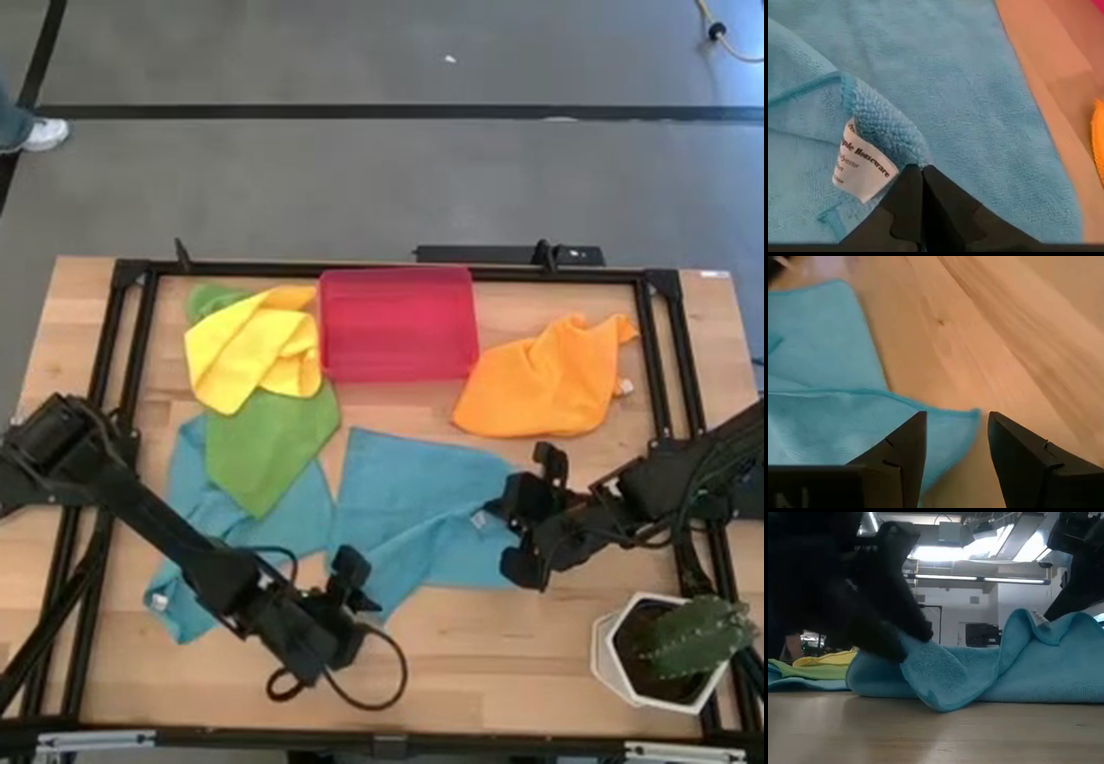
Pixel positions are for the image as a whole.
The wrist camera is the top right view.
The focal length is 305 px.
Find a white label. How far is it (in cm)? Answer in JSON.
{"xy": [862, 165], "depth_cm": 12.7}
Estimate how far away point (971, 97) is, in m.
0.23
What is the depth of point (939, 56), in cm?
24.2
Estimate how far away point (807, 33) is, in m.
0.25
